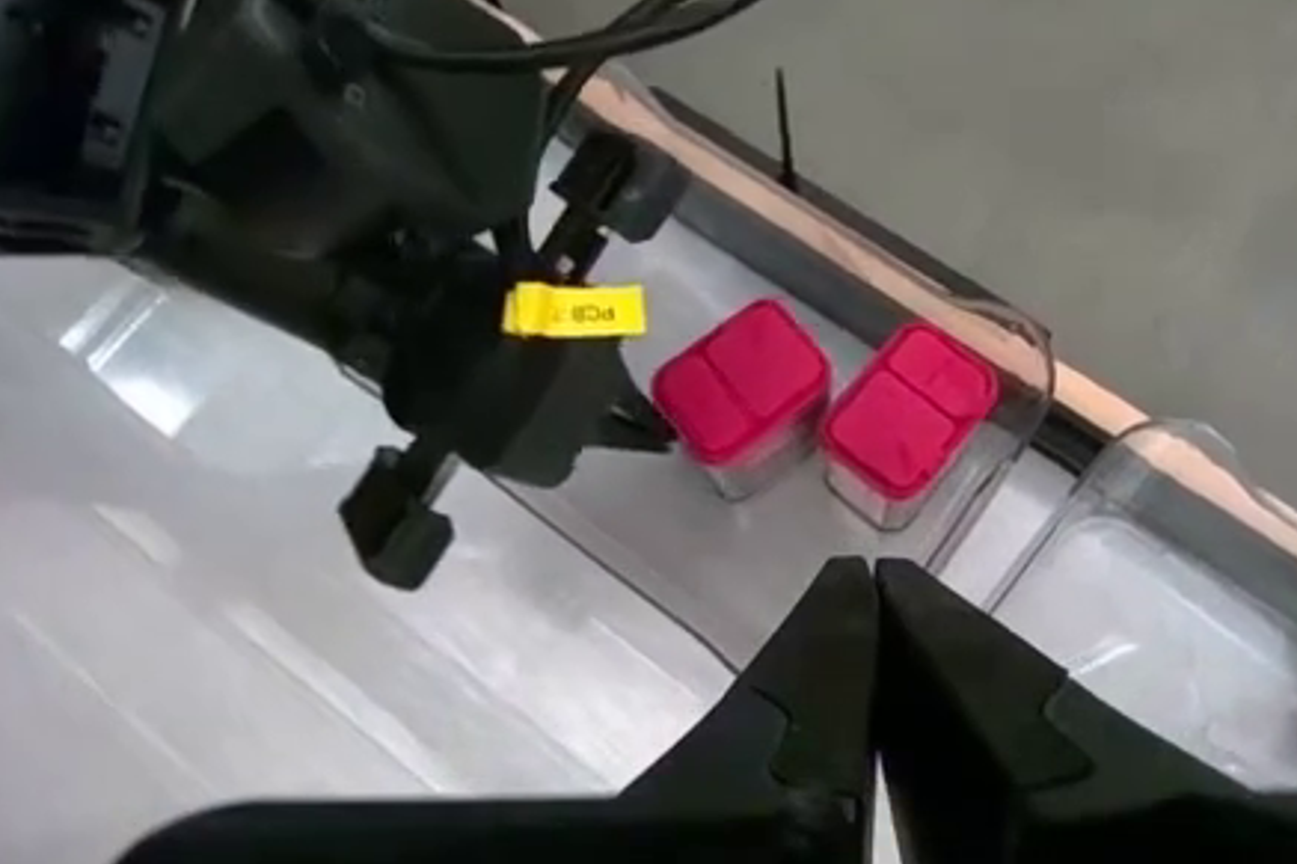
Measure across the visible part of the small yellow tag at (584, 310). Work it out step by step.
Physical size ≈ 4.0 cm
Edge pixels: (506, 308), (645, 313)
Size in pixels = √((645 − 506)² + (313 − 308)²) = 139 px
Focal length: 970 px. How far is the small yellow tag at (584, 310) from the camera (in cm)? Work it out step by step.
Depth = focal length × physical size ÷ size in pixels = 970 × 4.0 ÷ 139 = 27.9 cm
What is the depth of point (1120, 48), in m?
1.517
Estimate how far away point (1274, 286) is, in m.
1.391
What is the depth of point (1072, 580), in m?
0.437
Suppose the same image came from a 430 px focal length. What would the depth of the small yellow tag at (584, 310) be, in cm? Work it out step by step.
Depth = focal length × physical size ÷ size in pixels = 430 × 4.0 ÷ 139 = 12.4 cm
